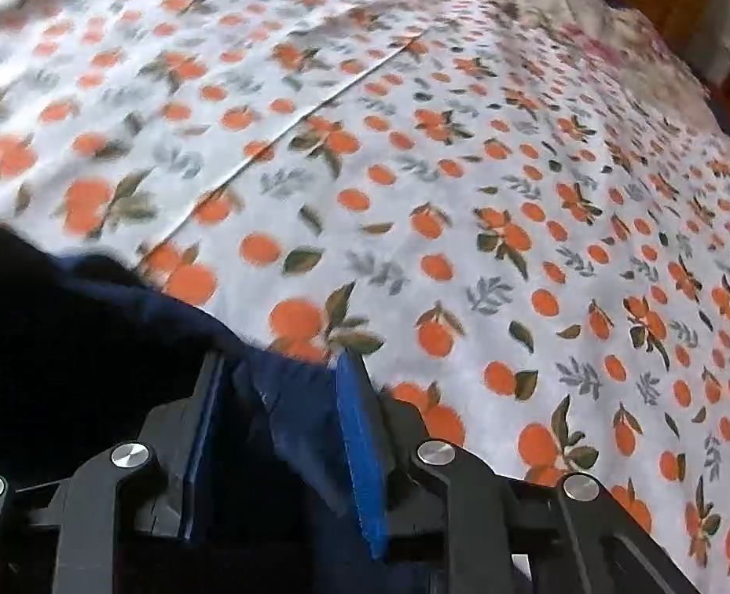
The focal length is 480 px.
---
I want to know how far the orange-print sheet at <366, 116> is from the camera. 0.365 meters
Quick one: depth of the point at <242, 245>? 0.250 meters
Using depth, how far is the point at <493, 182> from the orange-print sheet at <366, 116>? 0.115 meters
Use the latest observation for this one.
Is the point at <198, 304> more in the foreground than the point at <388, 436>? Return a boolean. false
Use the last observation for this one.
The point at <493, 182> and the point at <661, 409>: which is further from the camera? the point at <493, 182>
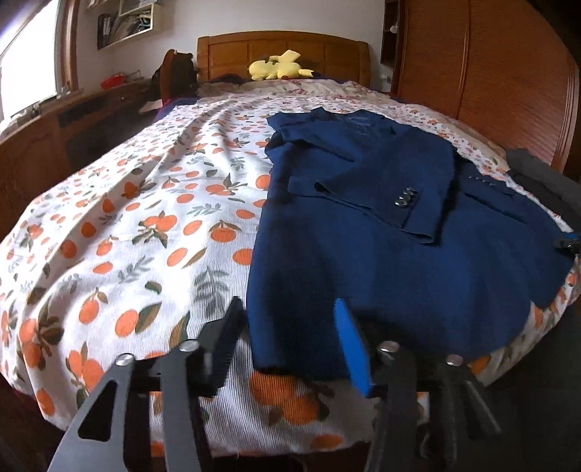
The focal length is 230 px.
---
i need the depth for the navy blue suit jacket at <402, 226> 0.199 meters
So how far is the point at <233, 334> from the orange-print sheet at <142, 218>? 0.193 meters
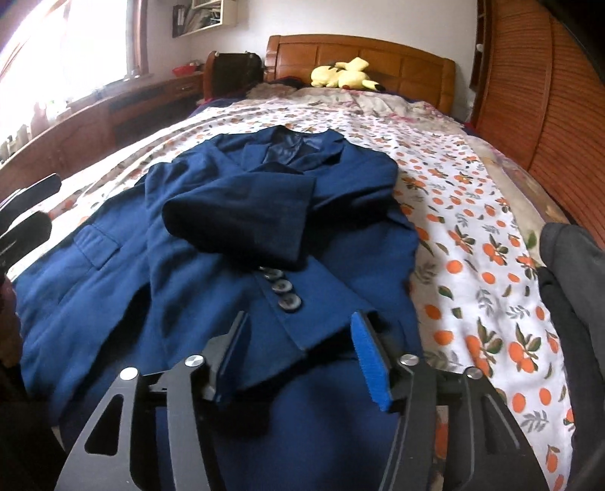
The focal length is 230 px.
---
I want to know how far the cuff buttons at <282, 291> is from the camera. 0.164 meters
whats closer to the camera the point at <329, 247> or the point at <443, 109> the point at <329, 247>
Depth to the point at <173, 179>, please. 0.345 meters
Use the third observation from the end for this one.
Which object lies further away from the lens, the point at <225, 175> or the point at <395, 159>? the point at <395, 159>
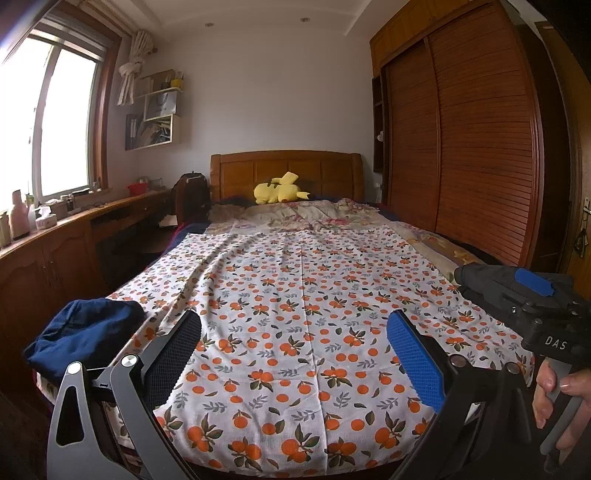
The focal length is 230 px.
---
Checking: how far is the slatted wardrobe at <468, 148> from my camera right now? 0.837 meters
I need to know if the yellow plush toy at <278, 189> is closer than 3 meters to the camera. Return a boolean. true
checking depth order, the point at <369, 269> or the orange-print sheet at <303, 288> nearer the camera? the orange-print sheet at <303, 288>
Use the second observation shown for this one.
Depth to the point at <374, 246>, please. 0.169 meters
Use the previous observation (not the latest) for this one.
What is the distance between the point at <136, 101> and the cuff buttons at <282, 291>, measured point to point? 1.634 meters
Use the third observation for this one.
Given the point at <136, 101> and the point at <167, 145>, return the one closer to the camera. the point at <167, 145>
